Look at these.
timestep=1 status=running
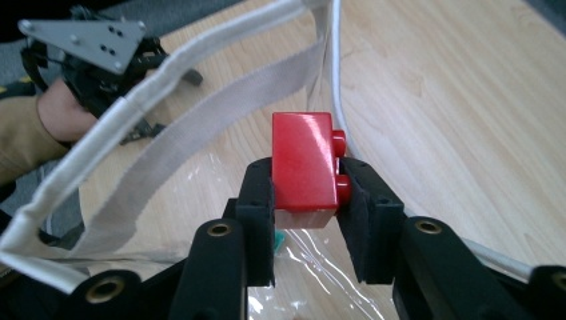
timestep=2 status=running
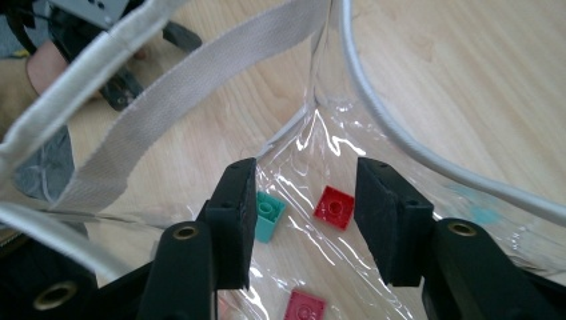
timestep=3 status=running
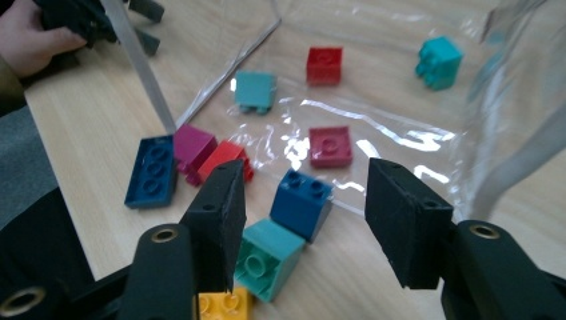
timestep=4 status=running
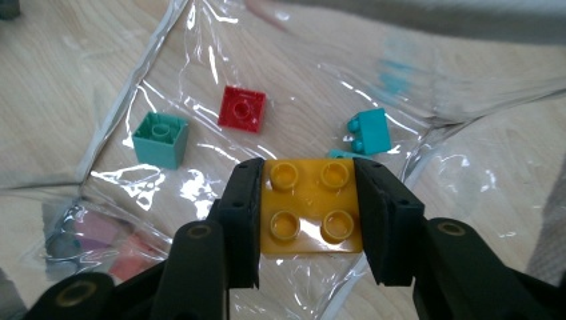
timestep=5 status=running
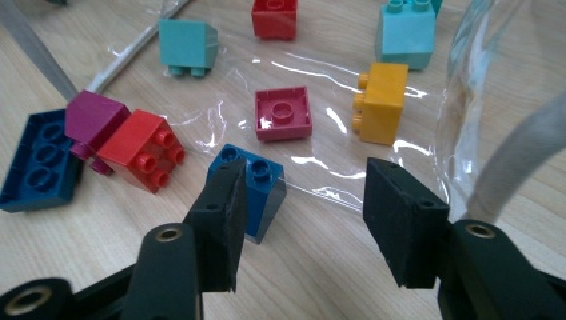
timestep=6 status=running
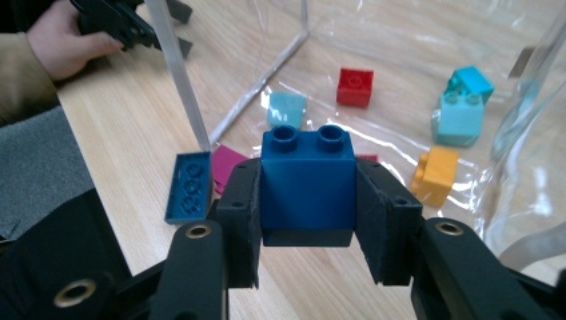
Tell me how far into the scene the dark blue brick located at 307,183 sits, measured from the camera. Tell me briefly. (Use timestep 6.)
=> Its depth is about 99 millimetres.
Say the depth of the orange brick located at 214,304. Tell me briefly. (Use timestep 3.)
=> Around 156 millimetres.
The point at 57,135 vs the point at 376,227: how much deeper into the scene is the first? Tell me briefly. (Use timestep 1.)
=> 261 millimetres.
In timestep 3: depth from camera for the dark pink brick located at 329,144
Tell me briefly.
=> I'd estimate 224 millimetres.
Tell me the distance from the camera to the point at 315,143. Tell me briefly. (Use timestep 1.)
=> 103 millimetres or so.
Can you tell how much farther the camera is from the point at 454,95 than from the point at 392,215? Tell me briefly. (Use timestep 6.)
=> Around 168 millimetres, I think.
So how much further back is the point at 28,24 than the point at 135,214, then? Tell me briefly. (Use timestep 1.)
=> The point at 28,24 sits 55 millimetres further back.
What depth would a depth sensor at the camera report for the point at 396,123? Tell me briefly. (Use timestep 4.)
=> 238 millimetres, roughly.
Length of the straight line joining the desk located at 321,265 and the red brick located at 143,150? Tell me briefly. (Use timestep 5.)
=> I'd say 102 millimetres.
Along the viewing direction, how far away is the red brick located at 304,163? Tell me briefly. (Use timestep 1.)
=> 98 millimetres.
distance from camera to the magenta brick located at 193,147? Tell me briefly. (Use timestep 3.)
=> The magenta brick located at 193,147 sits about 211 millimetres away.
